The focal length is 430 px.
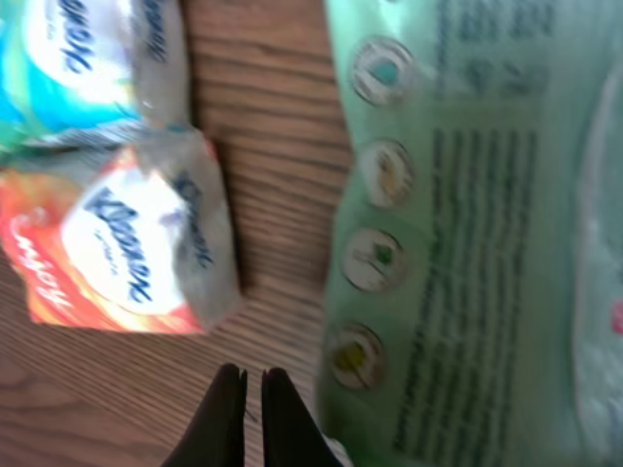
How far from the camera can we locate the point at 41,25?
95mm

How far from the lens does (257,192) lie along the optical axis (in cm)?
12.0

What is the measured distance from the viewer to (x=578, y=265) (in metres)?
0.08

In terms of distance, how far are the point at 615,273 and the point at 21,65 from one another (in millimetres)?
131

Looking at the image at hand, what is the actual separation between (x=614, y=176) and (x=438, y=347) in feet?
0.14

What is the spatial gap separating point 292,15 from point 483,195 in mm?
65

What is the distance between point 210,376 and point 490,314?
0.310 ft

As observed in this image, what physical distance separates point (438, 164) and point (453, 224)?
0.01m

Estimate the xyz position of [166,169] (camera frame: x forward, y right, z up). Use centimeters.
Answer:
(9.7, -3.4, 1.5)

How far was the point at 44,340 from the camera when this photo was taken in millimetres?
174

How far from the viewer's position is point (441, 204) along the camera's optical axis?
0.08m

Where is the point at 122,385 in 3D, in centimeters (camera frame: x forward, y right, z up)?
(16.0, -7.4, -5.9)

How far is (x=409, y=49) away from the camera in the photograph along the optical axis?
0.08 m

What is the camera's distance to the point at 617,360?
2.96 inches

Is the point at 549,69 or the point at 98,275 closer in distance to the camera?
the point at 549,69

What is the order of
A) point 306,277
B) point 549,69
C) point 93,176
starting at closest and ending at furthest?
point 549,69 → point 93,176 → point 306,277

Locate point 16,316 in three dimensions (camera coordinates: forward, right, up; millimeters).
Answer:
(178, -132, -37)

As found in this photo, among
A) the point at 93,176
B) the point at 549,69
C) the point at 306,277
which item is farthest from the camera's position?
the point at 306,277

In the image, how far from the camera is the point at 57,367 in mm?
174

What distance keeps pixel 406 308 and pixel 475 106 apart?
39 millimetres

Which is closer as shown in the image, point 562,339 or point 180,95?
point 562,339

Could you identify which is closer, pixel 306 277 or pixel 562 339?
pixel 562 339

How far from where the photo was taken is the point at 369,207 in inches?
3.45
